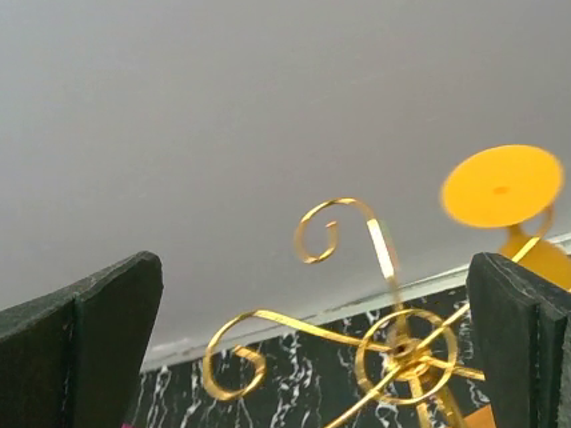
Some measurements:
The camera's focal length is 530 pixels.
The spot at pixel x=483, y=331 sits 13.2cm from the camera.
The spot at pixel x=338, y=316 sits 72.1cm from the camera.
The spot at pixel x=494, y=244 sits 66.2cm from the camera.
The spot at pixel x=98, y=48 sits 47.3cm from the camera.
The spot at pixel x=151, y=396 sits 79.7cm from the camera.
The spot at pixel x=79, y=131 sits 54.0cm from the camera.
